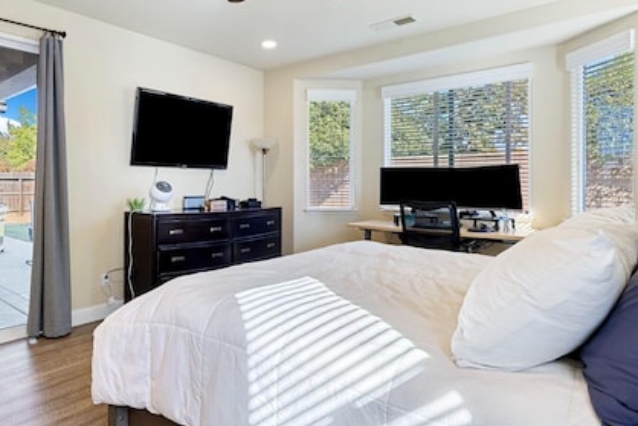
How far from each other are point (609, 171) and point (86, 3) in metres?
4.40

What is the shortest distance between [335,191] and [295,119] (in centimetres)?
97

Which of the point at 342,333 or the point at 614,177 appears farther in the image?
the point at 614,177

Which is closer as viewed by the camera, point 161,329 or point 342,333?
point 342,333

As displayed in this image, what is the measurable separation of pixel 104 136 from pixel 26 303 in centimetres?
154

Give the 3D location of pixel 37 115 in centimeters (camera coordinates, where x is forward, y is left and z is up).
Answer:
(303, 220, 76)

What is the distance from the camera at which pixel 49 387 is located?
2347 mm

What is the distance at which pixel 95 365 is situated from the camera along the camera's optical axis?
5.22 feet

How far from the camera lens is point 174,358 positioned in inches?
56.4

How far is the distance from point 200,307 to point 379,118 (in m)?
4.00

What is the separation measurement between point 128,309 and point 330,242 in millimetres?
3637

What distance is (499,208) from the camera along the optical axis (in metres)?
4.14

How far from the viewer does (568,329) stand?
1.07m

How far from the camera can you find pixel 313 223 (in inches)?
201

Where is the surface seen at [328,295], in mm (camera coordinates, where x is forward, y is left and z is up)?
(1584, -24, -296)

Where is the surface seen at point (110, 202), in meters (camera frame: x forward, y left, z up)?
(3.62, 1.89, 0.10)

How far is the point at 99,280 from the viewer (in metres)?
3.56

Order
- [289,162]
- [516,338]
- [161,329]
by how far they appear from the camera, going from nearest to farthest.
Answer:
[516,338], [161,329], [289,162]

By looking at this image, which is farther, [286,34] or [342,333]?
[286,34]

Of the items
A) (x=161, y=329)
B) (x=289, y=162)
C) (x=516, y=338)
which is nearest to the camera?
(x=516, y=338)

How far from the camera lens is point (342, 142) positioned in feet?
16.8

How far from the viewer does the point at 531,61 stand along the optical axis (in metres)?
4.21

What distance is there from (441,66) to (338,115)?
1226mm
